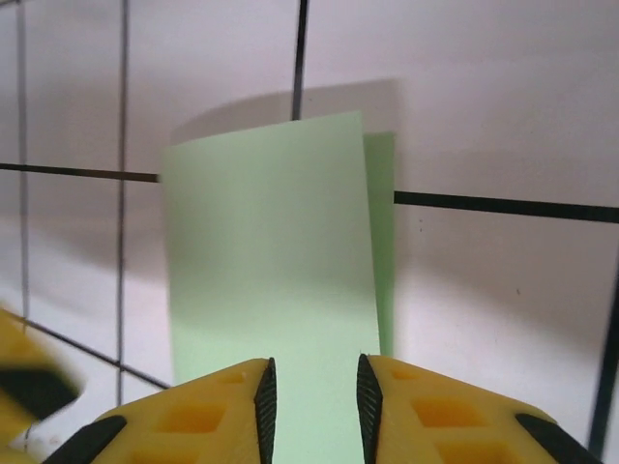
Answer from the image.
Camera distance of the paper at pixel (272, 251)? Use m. 0.146
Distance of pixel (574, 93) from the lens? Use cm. 9.6
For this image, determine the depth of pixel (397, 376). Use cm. 7.7
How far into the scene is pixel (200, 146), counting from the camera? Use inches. 6.3
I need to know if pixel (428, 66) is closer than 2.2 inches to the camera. no
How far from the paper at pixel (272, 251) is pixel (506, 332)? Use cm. 8.3
